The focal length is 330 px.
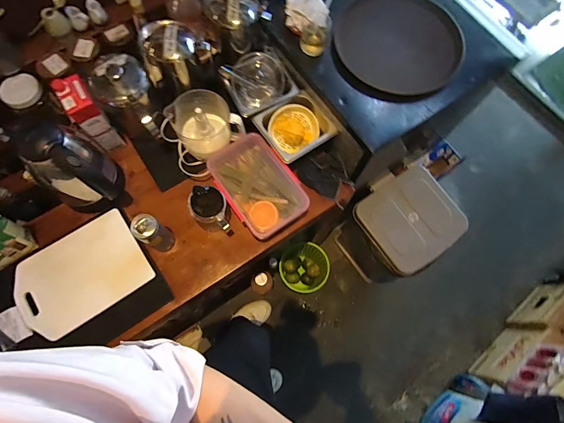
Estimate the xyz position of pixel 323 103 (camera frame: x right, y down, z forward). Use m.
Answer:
(0.109, -0.283, 0.864)

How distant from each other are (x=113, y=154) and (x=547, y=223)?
1809 millimetres

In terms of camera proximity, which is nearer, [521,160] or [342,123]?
[342,123]

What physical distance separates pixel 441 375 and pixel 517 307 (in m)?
0.458

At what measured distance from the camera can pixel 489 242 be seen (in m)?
1.564

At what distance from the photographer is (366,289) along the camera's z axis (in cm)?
145.7

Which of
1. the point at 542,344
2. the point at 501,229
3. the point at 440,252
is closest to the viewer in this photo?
the point at 440,252

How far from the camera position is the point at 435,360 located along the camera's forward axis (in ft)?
4.654

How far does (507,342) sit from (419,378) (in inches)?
15.20

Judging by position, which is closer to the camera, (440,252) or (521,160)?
(440,252)

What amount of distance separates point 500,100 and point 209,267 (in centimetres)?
165.5

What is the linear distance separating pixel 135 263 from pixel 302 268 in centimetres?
82.3

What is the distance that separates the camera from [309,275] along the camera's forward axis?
1.438 meters

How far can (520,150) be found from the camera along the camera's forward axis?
62.90 inches

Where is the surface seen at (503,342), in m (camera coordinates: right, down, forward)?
(0.922, 0.544, 1.370)

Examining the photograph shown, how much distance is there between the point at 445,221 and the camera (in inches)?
44.44

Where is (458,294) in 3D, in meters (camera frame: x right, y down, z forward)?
(0.777, 0.364, 1.445)

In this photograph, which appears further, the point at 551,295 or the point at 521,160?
the point at 521,160

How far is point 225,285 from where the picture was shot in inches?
52.86

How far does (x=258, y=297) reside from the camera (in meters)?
1.483

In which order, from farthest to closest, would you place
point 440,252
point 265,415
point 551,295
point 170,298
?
1. point 551,295
2. point 440,252
3. point 170,298
4. point 265,415

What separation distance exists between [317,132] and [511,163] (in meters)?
1.242

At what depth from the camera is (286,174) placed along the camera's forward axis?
2.668 feet
